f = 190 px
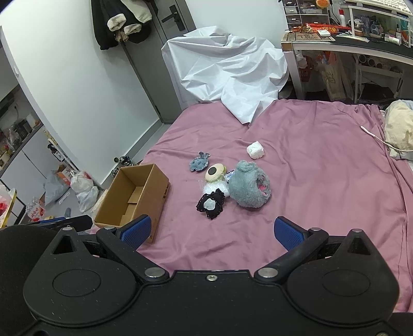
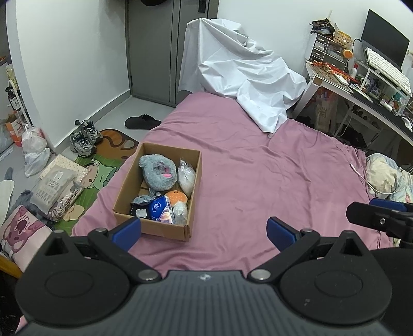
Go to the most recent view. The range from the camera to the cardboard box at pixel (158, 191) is 45.3 centimeters.
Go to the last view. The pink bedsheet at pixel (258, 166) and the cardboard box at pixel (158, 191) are 30.2 centimeters apart.
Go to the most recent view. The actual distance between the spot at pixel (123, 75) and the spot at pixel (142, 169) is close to 142.7 centimeters.
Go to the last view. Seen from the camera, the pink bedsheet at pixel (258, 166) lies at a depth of 56.3 centimeters.
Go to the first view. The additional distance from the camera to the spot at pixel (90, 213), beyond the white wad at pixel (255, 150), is 78.6 centimeters.
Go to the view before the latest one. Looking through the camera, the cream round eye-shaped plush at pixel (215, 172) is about 50.3 centimeters away.
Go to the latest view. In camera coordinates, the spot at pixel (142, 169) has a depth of 44.6 centimeters.
